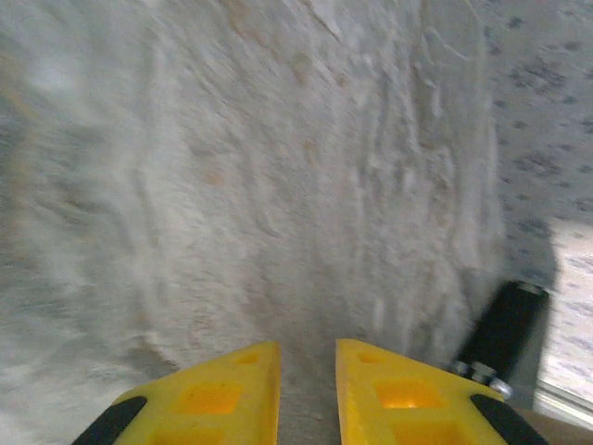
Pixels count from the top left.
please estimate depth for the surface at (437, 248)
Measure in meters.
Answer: roughly 0.357 meters
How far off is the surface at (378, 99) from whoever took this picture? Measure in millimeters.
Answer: roughly 238 millimeters
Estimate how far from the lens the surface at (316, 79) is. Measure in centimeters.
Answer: roughly 19.6 centimeters
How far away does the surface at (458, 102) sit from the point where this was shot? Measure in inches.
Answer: roughly 12.7 inches
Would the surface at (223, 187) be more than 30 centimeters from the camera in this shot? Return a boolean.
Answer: false
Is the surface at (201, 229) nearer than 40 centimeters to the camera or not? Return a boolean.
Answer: true
